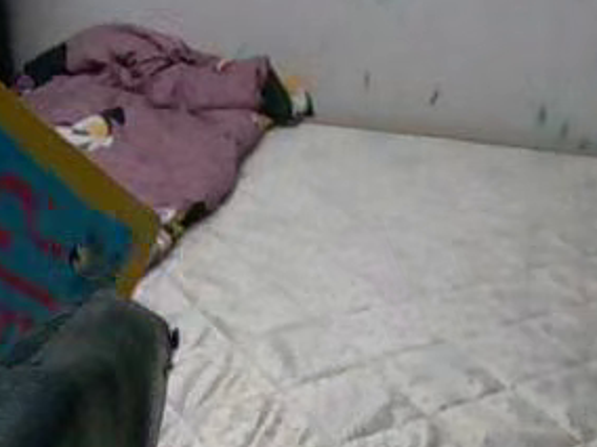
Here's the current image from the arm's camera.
1. how far is the point at (181, 181) from the point at (566, 431) in real life
I need it in cm. Answer in a sentence.
The distance from the point at (566, 431) to the point at (181, 181) is 64.6 cm.
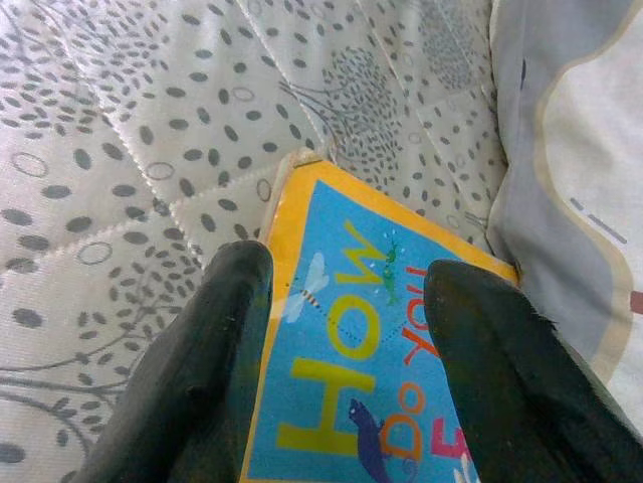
2. how far is the point at (29, 141) from the point at (53, 210) in real life
I need it in cm. Answer in a sentence.
The distance from the point at (53, 210) to the point at (29, 141) is 2.8 cm.
